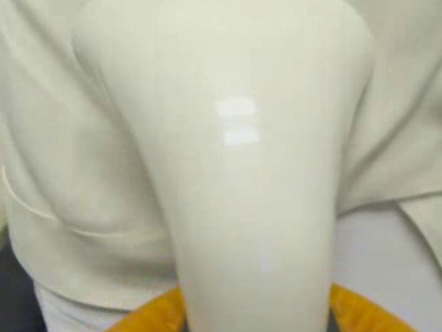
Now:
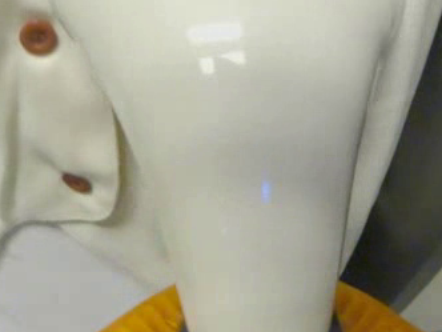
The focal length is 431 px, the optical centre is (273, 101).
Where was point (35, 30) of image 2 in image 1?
out of view
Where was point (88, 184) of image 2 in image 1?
out of view
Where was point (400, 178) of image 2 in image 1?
out of view
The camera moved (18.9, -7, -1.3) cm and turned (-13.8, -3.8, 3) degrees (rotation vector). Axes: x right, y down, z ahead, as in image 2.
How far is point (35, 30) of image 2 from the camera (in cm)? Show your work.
In image 1: out of view, so can't triangulate
Depth by eye ≈ 14.9 cm
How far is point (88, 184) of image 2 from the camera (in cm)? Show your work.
In image 1: out of view, so can't triangulate
Depth by eye ≈ 18.4 cm
